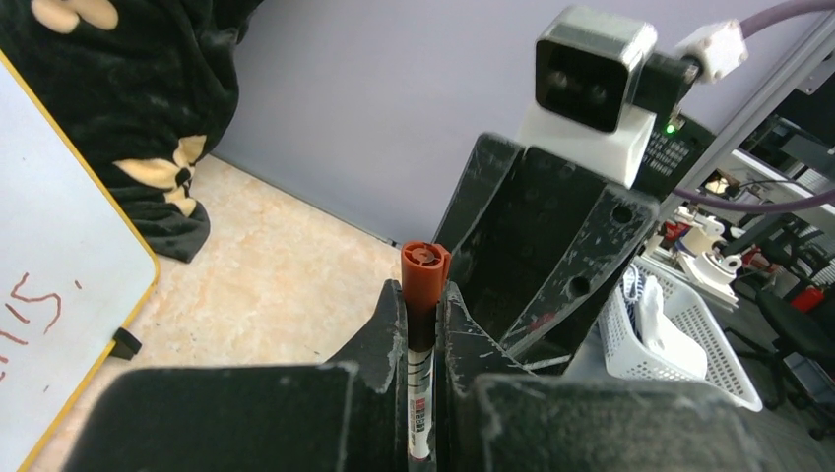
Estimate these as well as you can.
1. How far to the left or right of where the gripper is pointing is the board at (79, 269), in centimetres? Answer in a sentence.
Centering the tool tip on the board at (79, 269) calls for a sideways translation of 31.8 cm left.
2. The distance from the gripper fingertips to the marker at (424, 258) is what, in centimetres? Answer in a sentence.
The separation between the fingertips and the marker at (424, 258) measures 3.4 cm.
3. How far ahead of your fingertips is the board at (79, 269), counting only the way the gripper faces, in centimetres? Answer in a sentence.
The along-axis distance from the fingertips to the board at (79, 269) works out to 14.4 cm.
